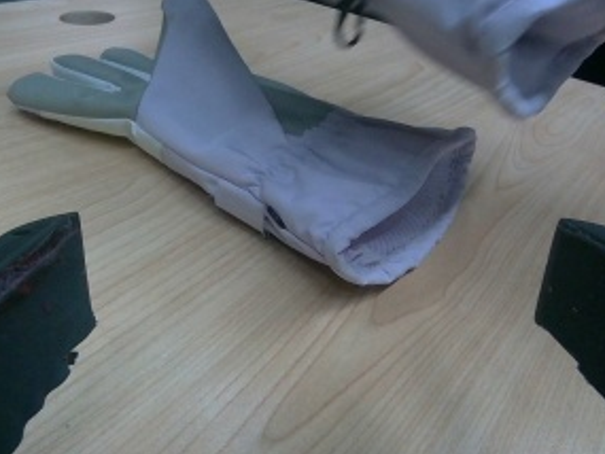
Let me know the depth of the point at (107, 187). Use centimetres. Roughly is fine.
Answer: 21 centimetres
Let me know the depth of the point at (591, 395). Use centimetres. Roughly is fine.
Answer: 16 centimetres
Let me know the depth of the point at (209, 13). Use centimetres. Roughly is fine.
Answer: 24 centimetres
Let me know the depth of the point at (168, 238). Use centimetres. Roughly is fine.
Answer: 19 centimetres
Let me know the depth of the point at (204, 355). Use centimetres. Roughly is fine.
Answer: 15 centimetres
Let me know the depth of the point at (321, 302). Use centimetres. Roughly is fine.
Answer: 17 centimetres
